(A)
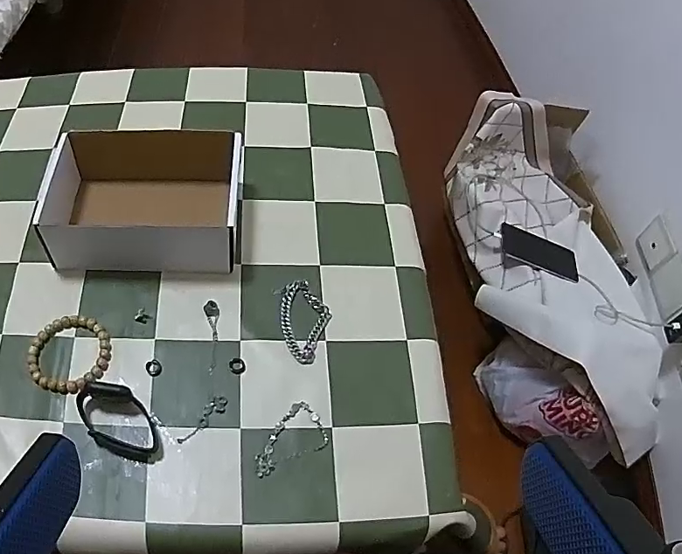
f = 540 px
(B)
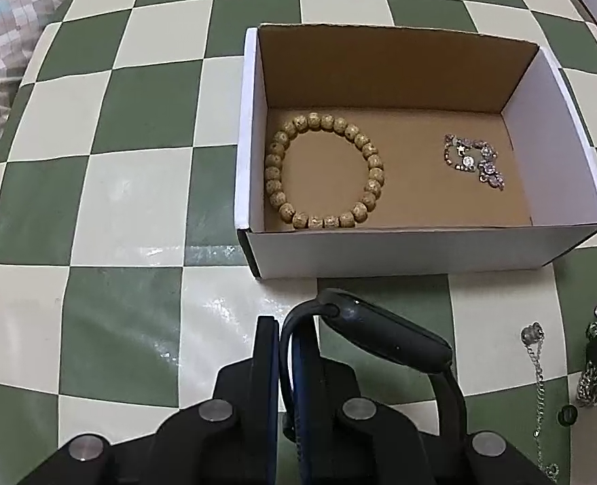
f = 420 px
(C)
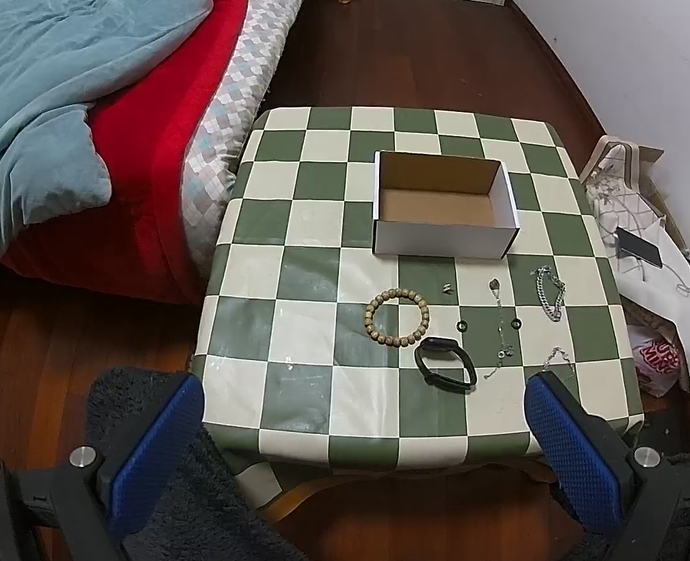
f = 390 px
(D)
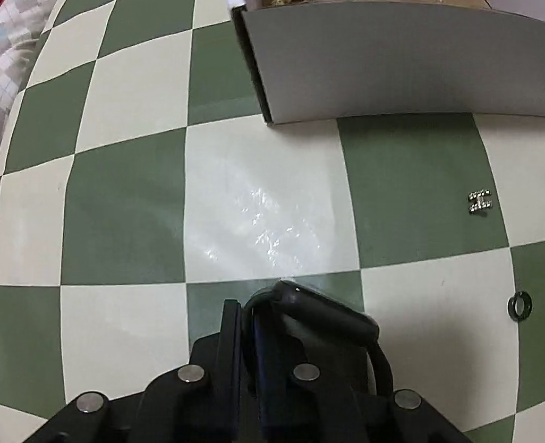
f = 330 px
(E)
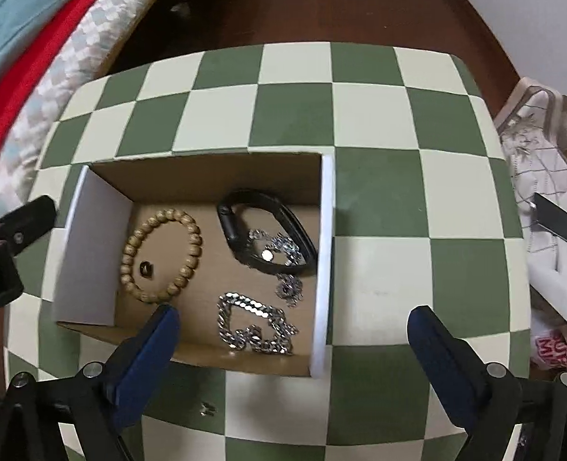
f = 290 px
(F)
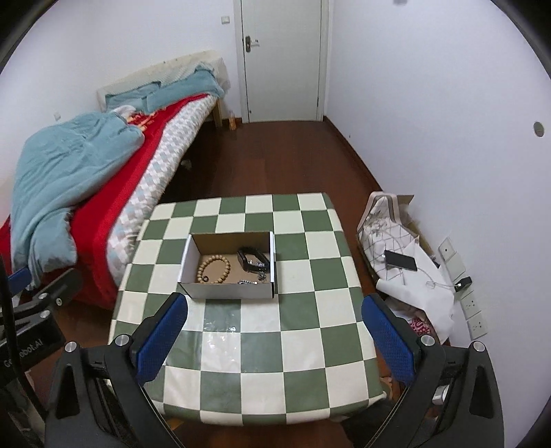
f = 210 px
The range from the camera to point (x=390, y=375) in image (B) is 213 mm.
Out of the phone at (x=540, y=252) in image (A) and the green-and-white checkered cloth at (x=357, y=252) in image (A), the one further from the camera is the phone.
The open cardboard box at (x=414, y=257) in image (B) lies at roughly 201 mm from the camera.
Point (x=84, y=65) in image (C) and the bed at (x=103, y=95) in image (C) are 79 mm apart.
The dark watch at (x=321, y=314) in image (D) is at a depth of 99 mm.
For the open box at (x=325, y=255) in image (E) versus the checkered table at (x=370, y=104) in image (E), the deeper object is the checkered table.
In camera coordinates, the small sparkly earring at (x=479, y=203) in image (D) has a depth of 130 mm.
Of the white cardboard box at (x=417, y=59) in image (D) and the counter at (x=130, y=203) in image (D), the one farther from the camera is the counter.
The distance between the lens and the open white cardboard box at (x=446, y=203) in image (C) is 553 mm.
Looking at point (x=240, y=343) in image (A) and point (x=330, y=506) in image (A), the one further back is point (x=240, y=343) in image (A).
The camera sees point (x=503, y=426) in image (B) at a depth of 201 mm.
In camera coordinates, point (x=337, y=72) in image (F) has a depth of 1558 mm.
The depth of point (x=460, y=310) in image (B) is 225 mm.
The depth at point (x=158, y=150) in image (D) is 160 mm.
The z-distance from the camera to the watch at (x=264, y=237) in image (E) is 225 mm.
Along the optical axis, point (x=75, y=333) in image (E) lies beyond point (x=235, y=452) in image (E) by 42 mm.
